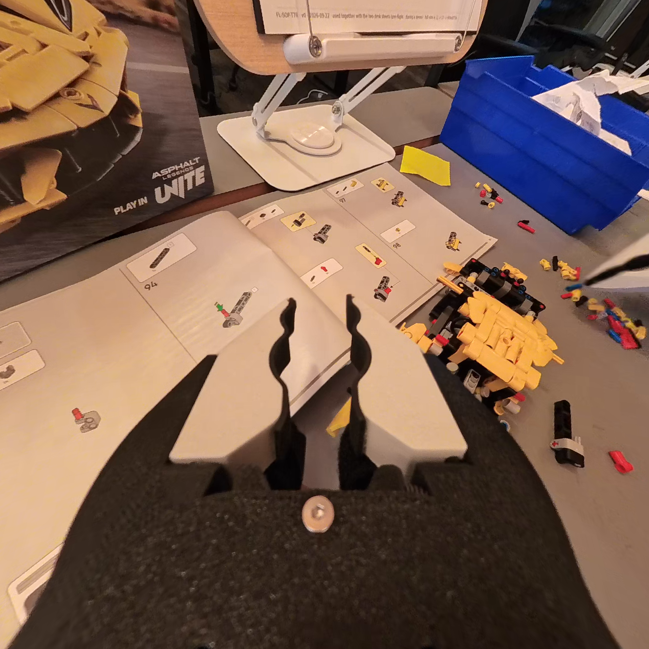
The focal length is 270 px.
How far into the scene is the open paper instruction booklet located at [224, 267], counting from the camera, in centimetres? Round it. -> 24 cm
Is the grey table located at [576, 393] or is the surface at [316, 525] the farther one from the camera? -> The grey table located at [576, 393]
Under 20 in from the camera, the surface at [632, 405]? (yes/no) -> Yes
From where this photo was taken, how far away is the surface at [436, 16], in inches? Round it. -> 11 in
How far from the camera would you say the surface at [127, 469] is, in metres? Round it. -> 0.06 m
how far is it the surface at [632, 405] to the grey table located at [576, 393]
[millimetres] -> 60 mm
